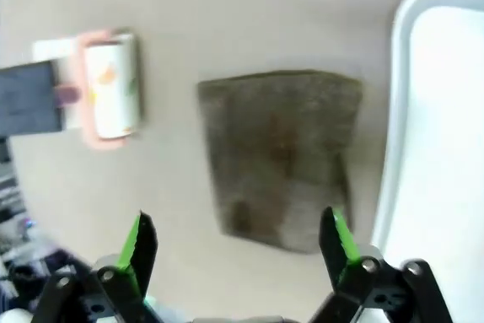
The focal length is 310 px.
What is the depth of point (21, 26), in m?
0.48
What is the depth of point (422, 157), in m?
0.23
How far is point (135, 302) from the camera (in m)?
0.08
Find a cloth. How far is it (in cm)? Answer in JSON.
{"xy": [280, 154], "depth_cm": 28.1}
